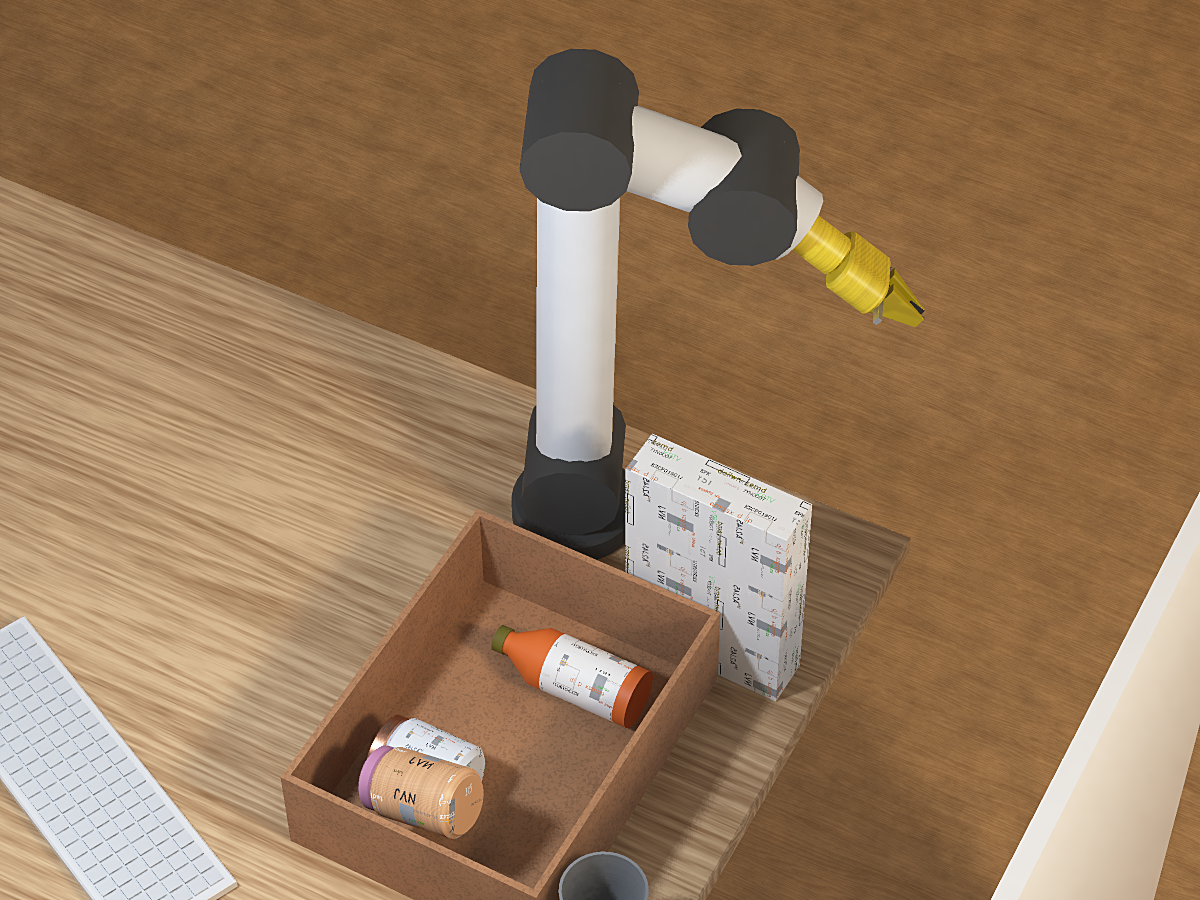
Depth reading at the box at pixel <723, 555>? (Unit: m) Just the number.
3.08

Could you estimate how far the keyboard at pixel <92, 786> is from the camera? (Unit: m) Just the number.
3.13

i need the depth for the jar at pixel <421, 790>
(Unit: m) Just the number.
2.97

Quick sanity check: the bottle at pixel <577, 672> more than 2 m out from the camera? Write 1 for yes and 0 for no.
1

